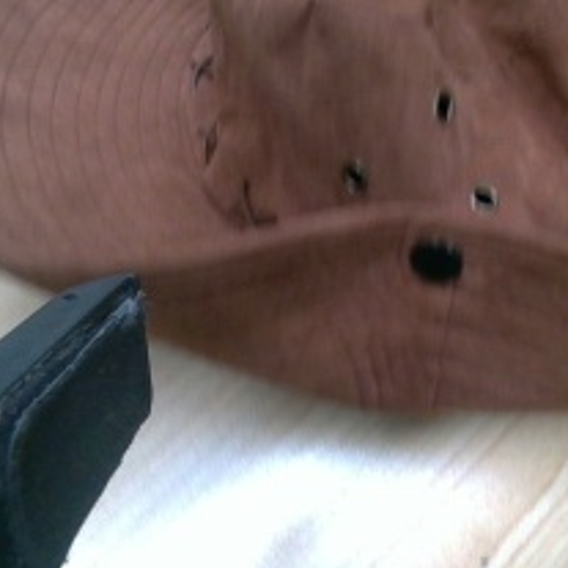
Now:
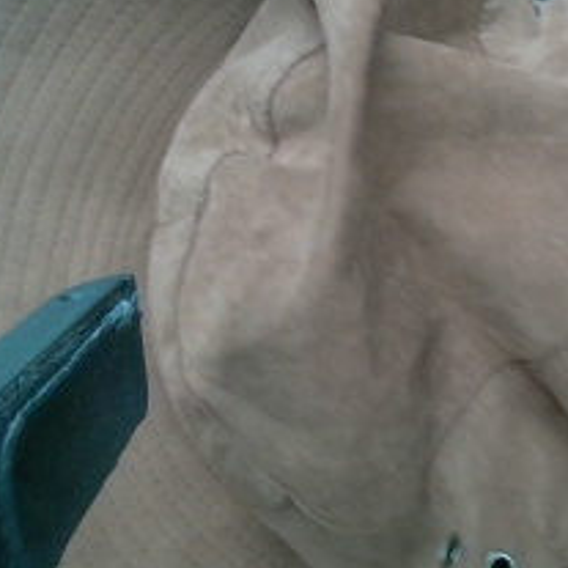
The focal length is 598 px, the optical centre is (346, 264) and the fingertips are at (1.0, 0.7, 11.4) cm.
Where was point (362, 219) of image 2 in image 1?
out of view
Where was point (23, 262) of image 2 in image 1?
[85, 21]
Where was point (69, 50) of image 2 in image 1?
out of view
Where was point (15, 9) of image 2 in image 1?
out of view
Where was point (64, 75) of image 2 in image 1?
out of view
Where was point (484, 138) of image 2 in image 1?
out of view
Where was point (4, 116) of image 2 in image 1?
out of view
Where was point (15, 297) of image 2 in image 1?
[71, 39]
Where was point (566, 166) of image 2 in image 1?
out of view
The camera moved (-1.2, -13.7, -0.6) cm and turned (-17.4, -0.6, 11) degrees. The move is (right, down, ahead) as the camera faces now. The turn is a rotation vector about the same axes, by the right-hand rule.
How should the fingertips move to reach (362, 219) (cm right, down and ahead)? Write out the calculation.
Same point in image 1: out of view, so can't triangulate
Depth by eye ≈ 13.9 cm
Right of the camera = (x - centre x) × depth / focal length = (362 - 346) × 13.9 / 598 = 0.4 cm
Down from the camera = (y - centre y) × depth / focal length = (219 - 264) × 13.9 / 598 = -1.0 cm
Offset = (right, down, depth) - fingertips = (0.4, -1.0, 13.9) - (1.0, 0.7, 11.4) = (-0.6, -1.7, 2.5) cm
Is that point where the fingertips would close? no
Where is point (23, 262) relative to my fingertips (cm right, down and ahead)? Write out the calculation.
Same point in image 1: (85, 21)
Lens distortion: small
Corrected for the turn = (85, 21) rotated by (17.4, 0.6, -11) degrees = (-22, -156)
Parallax in y = -156 - 262 = -418 px
Pixels from centre = -156 - 264 = -420 px
Depth = (focal length × move down - pixels from centre × move ahead) / parallax = (598 × (-13.7) - (-420) × (-0.6)) / (-418) = (-8192.6 - 252) / (-418) = -8444.6 / (-418) = 20.2 cm
Right of the camera = (x - centre x) × depth / focal length = (23 - 346) × 20.2 / 598 = -10.9 cm
Down from the camera = (y - centre y) × depth / focal length = (262 - 264) × 20.2 / 598 = -0.1 cm
Offset = (right, down, depth) - fingertips = (-10.9, -0.1, 20.2) - (1.0, 0.7, 11.4) = (-11.9, -0.8, 8.8) cm
Is that point where the fingertips would close? no
